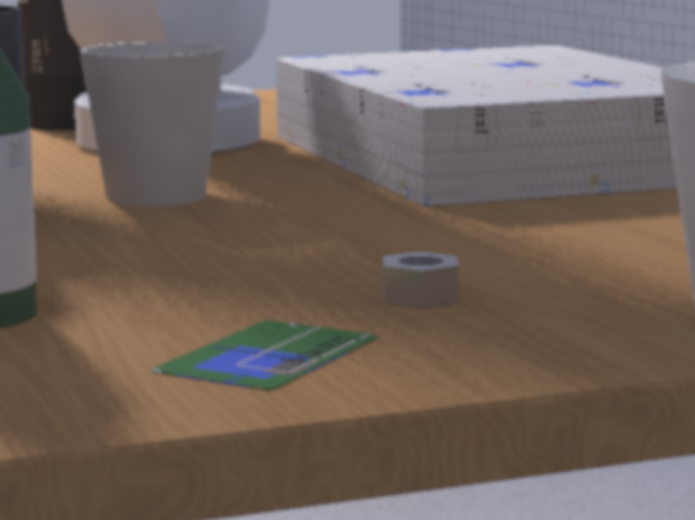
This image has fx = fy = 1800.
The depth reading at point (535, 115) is 100.7 centimeters.
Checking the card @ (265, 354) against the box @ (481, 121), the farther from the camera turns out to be the box.
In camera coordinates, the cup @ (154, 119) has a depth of 98.6 centimeters.
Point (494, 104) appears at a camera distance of 99.8 centimeters.
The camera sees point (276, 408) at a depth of 63.4 centimeters.
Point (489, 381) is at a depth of 66.5 centimeters.
